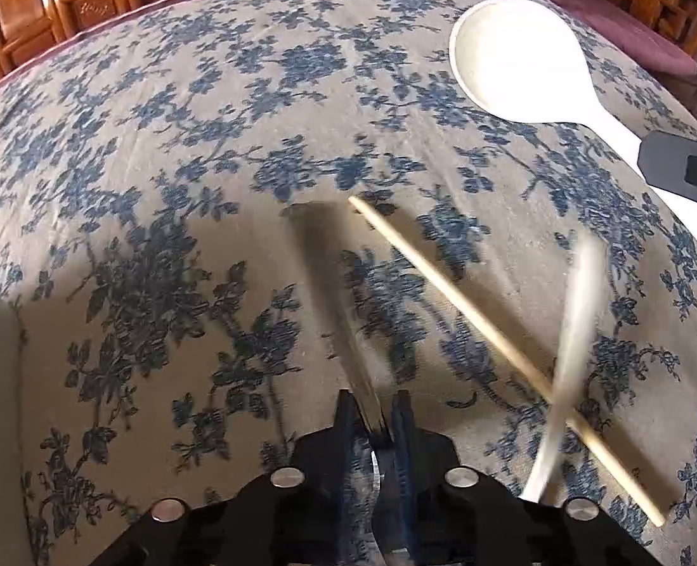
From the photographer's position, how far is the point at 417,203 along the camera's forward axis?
0.175 meters

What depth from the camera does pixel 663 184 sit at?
8.7 centimetres

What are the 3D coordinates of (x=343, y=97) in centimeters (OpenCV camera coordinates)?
(-0.5, -11.6, 22.4)

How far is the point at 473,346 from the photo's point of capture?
13.9 centimetres

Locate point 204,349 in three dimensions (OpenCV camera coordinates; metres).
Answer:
(-0.056, 0.025, 0.142)

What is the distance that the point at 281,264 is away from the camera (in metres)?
0.160

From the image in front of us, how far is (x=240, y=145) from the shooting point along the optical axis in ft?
0.663

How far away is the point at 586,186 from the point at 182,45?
35.2 centimetres

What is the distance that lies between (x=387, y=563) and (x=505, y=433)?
0.061 meters

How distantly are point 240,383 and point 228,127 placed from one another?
155mm

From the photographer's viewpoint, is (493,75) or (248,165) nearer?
(493,75)

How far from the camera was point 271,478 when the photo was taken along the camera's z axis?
76mm

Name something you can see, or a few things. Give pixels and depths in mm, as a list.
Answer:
- wooden chopstick (502, 357): 136 mm
- blurred pale utensil (569, 357): 135 mm
- thin metal utensil (331, 281): 155 mm

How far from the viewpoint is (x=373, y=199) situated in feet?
0.581

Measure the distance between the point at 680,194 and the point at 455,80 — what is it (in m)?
0.192

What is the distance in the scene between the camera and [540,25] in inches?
4.68

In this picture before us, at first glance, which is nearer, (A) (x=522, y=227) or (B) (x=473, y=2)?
(A) (x=522, y=227)

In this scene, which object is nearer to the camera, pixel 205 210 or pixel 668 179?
pixel 668 179
